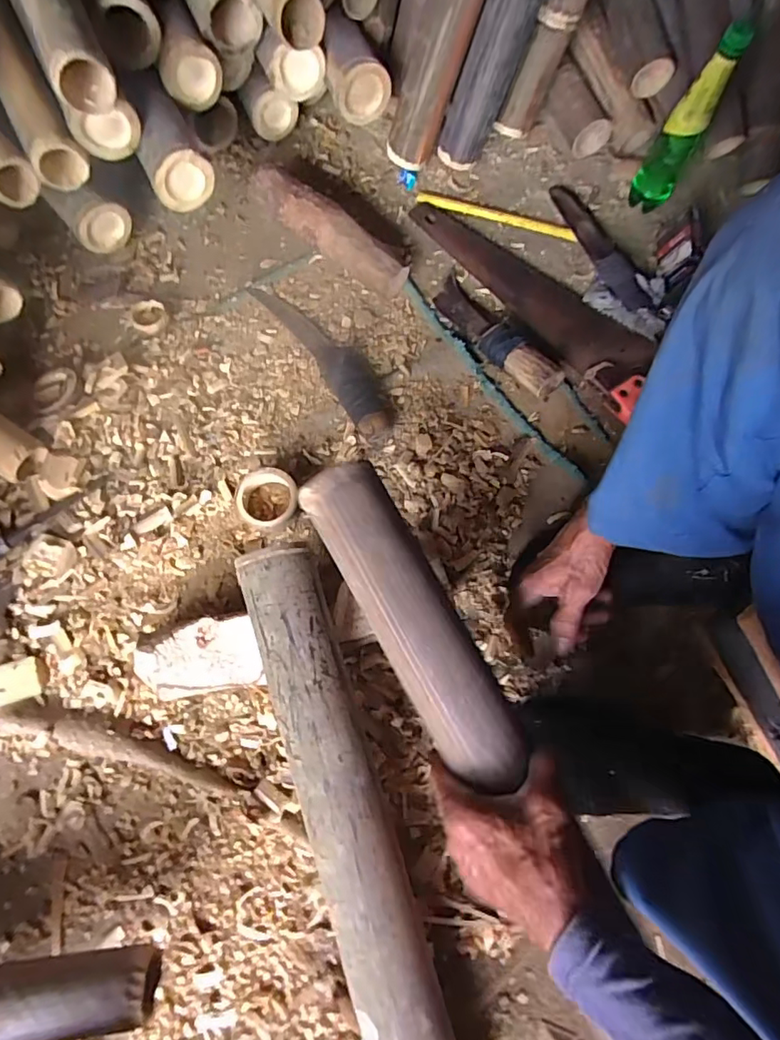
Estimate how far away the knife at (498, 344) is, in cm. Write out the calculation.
Edge pixels: (439, 291), (554, 391)
True size across the line of sight ≈ 20.3 cm
Size in the image = √((554 - 439)² + (391 - 291)²) = 152 px
Focal length ≈ 530 px
Distance = focal length × true size / size in the image = 530 × 20.3 / 152 = 70.8 cm
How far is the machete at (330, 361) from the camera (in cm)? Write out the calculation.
Edge pixels: (259, 288), (377, 435)
True size across the line of sight ≈ 24.9 cm
Size in the image = √((377 - 259)² + (435 - 288)²) = 189 px
Distance = focal length × true size / size in the image = 530 × 24.9 / 189 = 69.8 cm
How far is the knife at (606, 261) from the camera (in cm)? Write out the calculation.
Edge pixels: (551, 187), (662, 332)
True size across the line of sight ≈ 26.0 cm
Size in the image = √((662 - 551)² + (332 - 187)²) = 183 px
Distance = focal length × true size / size in the image = 530 × 26.0 / 183 = 75.3 cm
